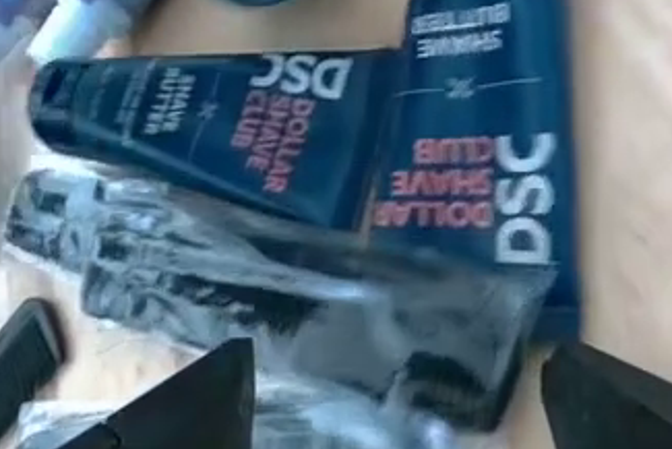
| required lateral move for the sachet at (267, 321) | Left. |
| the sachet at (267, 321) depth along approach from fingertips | 3.4cm. |
